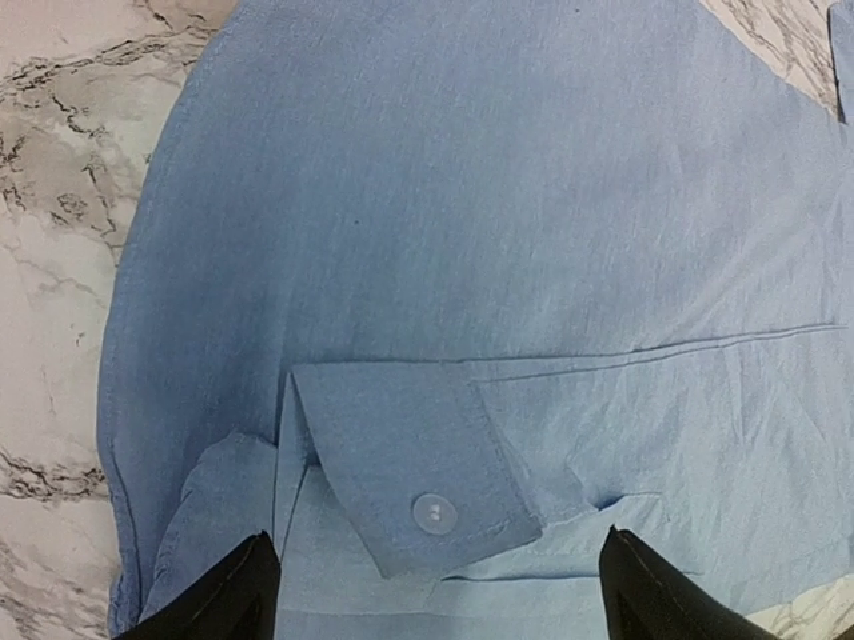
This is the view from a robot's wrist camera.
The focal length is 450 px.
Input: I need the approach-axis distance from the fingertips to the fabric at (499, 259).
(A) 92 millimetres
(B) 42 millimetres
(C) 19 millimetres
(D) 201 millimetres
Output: A
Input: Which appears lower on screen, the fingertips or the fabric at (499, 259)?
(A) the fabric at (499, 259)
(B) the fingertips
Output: B
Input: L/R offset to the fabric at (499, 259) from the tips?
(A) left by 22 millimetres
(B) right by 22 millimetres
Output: B
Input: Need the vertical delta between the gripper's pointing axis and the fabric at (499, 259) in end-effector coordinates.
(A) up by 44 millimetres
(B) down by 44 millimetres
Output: A
